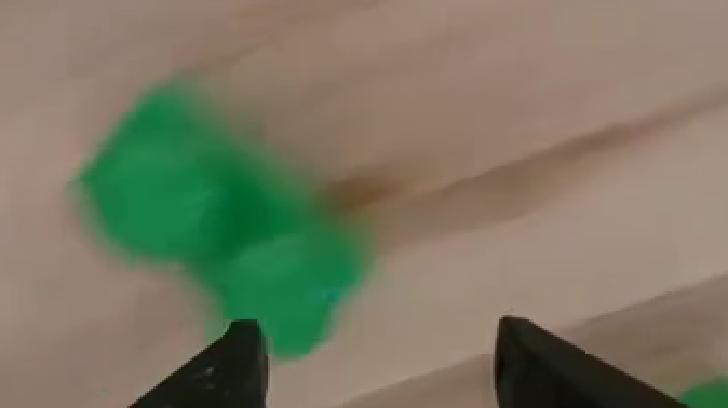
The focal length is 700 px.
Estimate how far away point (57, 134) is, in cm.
17.1
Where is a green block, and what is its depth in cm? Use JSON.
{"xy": [219, 236], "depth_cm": 17.8}
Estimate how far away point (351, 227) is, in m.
0.181
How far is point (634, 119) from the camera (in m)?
0.172
